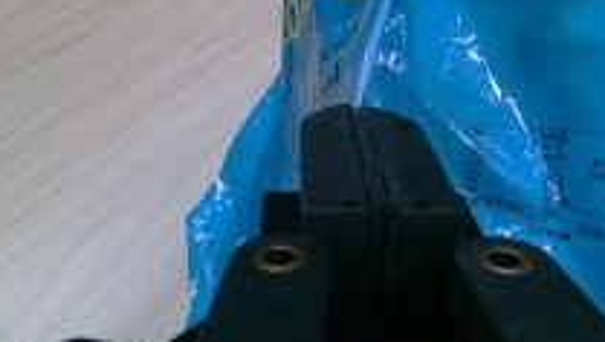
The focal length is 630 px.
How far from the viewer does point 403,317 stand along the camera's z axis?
0.084 metres

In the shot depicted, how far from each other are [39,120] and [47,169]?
33mm

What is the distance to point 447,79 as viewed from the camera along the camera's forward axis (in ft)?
0.496

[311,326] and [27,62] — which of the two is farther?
[27,62]

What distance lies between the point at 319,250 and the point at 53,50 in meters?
0.334

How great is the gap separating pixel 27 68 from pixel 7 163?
0.062 metres

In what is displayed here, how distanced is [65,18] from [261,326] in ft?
1.173

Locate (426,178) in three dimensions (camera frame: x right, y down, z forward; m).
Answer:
(0.018, 0.001, 0.089)

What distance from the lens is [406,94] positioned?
0.154 meters

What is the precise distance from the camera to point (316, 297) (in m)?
0.067

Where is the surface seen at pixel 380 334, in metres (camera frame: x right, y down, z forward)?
(0.010, 0.022, 0.086)

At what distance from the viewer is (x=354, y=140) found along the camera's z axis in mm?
105

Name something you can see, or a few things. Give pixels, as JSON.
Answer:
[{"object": "bag", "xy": [502, 56]}]

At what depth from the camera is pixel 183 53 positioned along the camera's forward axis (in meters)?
0.358

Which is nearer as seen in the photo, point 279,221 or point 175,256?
point 279,221

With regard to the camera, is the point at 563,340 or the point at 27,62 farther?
the point at 27,62

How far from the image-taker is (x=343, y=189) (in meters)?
0.087

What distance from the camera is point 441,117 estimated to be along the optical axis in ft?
0.497
